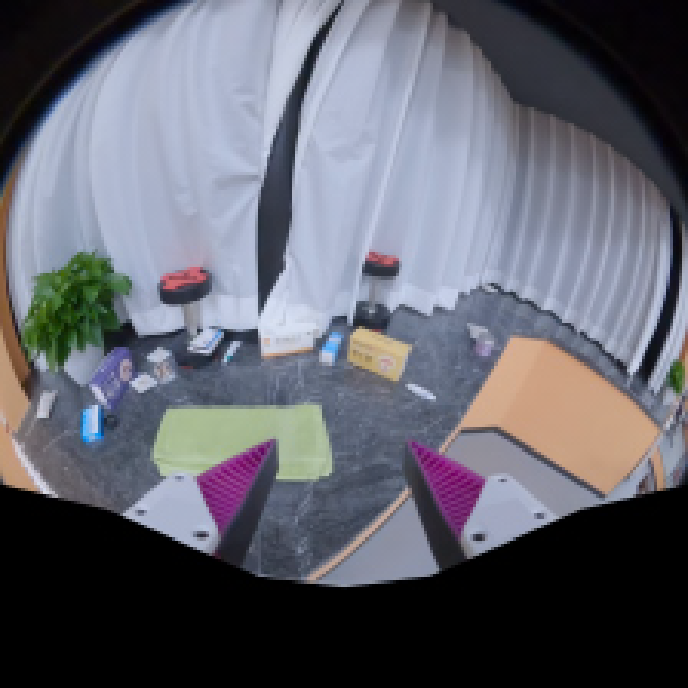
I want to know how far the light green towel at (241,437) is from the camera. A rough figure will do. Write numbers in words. Fifty-three centimetres.
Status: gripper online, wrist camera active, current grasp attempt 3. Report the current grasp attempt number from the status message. 3
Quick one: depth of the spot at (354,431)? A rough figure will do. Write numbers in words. Sixty-two centimetres.
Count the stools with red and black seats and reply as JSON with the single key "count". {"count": 2}
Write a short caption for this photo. Robot gripper above a cluttered marbled floor
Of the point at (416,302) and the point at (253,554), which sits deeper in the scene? The point at (416,302).
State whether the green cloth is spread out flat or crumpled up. Spread out flat
